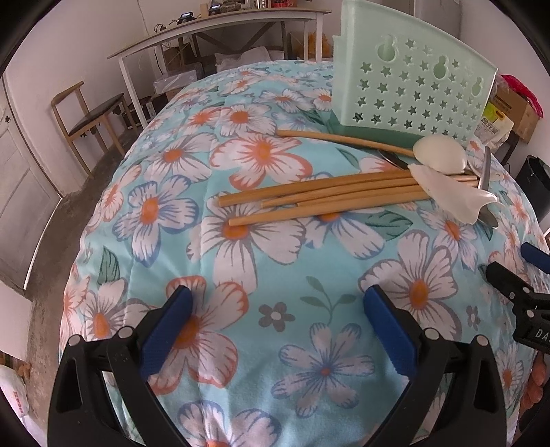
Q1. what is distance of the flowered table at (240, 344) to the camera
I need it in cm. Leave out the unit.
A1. 8.9

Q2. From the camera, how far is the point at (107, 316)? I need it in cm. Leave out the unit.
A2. 9.4

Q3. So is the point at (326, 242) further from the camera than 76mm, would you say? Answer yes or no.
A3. Yes.

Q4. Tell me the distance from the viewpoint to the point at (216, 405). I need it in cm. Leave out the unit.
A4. 7.1

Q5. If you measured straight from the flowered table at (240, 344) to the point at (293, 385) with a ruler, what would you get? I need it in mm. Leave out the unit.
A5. 32

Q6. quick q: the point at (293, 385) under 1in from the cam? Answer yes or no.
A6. No.

